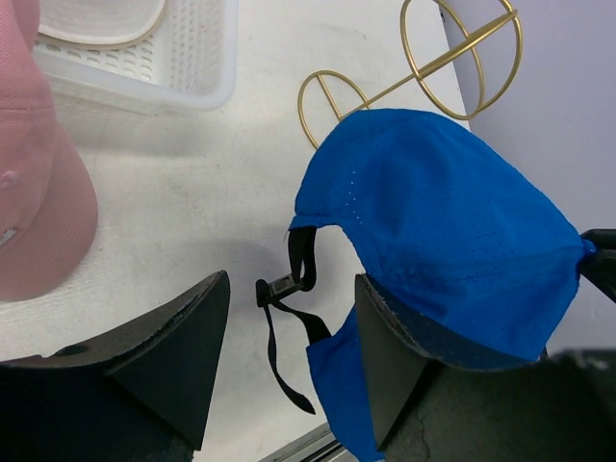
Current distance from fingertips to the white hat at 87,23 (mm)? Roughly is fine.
334 mm in a straight line.
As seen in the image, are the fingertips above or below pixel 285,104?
In the image, the fingertips are below pixel 285,104.
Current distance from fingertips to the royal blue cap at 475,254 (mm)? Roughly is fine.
70 mm in a straight line.
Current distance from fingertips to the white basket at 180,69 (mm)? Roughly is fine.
313 mm in a straight line.
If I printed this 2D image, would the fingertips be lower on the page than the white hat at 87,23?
Yes.
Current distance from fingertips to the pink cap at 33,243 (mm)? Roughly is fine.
189 mm in a straight line.
